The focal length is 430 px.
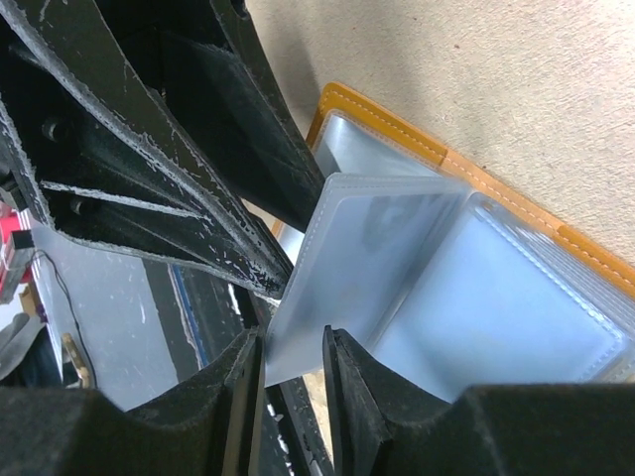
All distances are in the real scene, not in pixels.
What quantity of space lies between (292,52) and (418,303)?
127mm

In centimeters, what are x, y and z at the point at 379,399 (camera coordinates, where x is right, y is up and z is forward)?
(1.2, -3.0, 8.1)

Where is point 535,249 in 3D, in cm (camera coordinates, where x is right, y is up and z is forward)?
(6.0, -0.3, 12.1)

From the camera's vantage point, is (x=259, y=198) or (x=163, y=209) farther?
(x=259, y=198)

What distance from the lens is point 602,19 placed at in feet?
0.38

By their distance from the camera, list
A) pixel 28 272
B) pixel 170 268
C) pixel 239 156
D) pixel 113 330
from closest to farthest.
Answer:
pixel 239 156, pixel 170 268, pixel 113 330, pixel 28 272

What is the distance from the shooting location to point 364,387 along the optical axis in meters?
0.09

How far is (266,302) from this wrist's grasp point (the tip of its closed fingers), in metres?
0.10

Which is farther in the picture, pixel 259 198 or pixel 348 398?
pixel 259 198

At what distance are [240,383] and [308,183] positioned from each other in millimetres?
75

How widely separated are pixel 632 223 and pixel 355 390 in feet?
0.29

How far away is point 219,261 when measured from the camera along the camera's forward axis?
139 mm

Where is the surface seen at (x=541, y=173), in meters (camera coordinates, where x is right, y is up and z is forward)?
(0.067, 0.020, 0.132)

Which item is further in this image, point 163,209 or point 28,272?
point 28,272

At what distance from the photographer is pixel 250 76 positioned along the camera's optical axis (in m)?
0.14

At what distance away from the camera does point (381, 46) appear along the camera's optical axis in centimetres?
16.4

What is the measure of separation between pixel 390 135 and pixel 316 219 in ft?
0.21

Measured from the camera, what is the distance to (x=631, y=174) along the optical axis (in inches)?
4.57

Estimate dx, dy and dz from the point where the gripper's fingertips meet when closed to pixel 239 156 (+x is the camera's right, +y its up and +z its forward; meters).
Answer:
(-0.021, 0.058, 0.007)

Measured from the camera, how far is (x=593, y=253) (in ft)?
0.41

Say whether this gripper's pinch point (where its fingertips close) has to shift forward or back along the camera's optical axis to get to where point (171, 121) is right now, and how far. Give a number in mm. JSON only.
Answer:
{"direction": "back", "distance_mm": 34}

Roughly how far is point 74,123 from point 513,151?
13.2 centimetres

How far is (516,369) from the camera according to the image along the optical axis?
0.400ft

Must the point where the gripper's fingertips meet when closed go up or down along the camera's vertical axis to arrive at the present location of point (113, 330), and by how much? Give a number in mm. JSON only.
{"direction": "down", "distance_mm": 68}

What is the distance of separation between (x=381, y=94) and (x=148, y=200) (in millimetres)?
96

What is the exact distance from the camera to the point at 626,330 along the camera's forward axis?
0.10m

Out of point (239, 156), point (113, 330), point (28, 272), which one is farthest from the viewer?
point (28, 272)
